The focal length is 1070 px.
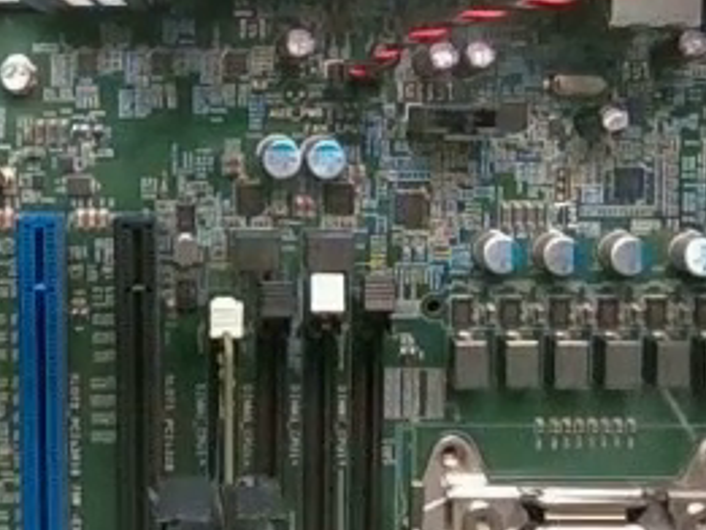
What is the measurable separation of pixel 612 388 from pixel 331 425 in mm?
61

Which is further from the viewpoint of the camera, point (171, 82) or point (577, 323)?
point (577, 323)

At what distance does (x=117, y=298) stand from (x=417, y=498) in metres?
0.073

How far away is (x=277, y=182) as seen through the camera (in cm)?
22.8

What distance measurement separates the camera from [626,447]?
9.78 inches

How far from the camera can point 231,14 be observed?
22.1 centimetres

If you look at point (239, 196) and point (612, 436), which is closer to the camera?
point (239, 196)

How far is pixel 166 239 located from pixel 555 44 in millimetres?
92

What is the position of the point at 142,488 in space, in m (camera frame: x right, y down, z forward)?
(-0.045, 0.048, 0.230)

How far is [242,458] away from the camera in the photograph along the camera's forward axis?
0.235 m

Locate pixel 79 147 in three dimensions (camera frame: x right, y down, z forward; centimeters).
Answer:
(-5.8, -2.5, 22.1)

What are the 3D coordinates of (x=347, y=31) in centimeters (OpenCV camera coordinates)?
(-0.1, -4.9, 22.5)

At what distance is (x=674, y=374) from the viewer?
0.788ft

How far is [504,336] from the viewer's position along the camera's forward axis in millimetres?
238

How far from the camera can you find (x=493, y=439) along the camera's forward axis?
24.4 cm

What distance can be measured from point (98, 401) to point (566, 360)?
0.099m

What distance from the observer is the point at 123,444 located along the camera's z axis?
0.229 m

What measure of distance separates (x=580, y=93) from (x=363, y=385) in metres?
0.076

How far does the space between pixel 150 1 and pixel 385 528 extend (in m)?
0.124

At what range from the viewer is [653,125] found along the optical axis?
238mm
